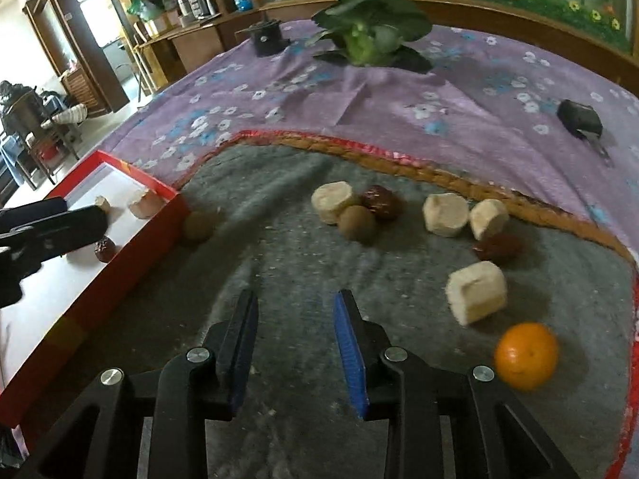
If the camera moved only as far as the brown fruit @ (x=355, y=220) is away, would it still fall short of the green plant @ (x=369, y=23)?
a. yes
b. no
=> a
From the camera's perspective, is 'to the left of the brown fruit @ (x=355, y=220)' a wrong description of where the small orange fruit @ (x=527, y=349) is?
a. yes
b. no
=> a
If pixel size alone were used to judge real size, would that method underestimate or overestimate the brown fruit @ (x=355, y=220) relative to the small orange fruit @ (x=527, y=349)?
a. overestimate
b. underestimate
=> b
